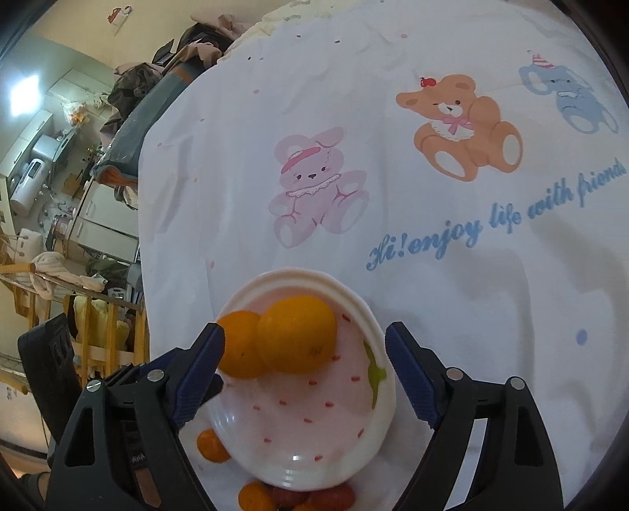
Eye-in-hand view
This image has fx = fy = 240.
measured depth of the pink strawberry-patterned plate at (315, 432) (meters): 0.169
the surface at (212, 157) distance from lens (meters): 0.373
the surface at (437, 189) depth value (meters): 0.159
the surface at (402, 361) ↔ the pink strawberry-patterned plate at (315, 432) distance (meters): 0.133
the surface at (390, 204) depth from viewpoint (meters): 0.181
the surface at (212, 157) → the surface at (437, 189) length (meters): 0.361
